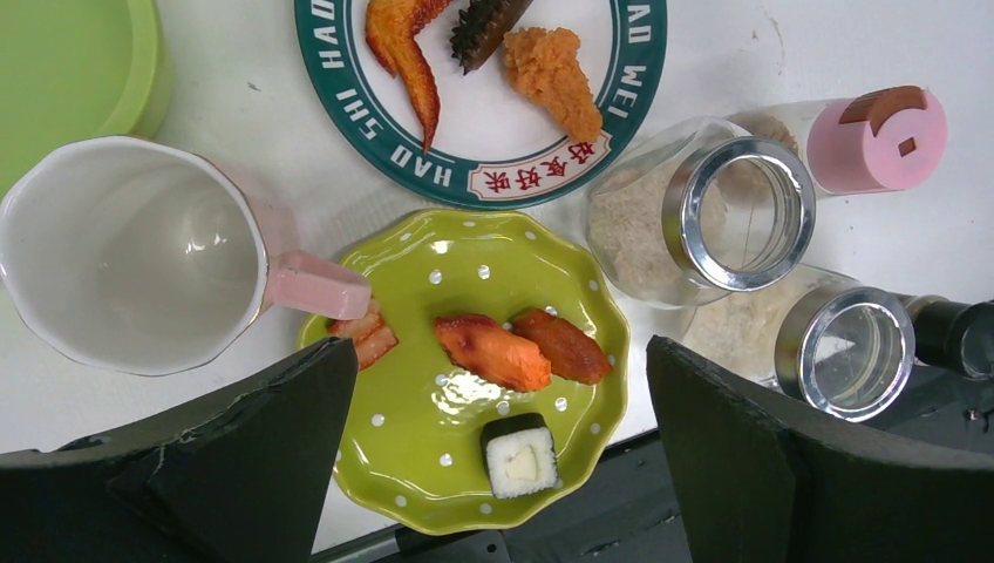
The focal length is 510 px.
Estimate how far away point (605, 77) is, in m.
0.30
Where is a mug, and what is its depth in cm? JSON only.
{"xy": [154, 257], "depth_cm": 24.1}
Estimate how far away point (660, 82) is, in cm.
31.4
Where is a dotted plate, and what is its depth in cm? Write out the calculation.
Pixel: (457, 263)
Opposite edges: (477, 527), (489, 213)
Size in pixels = √((489 - 477)² + (527 - 213)²) = 314 px
Real size ≈ 18.9 cm
Distance = focal length × real size / size in pixels = 510 × 18.9 / 314 = 30.7 cm
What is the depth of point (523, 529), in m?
0.34
